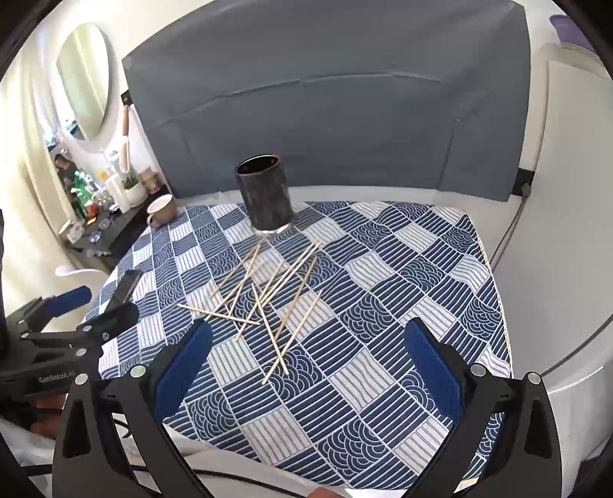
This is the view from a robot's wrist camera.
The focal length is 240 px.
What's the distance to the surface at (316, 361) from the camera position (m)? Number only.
0.33
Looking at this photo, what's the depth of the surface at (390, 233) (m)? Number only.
0.49
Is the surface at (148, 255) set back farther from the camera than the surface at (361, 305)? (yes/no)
Yes
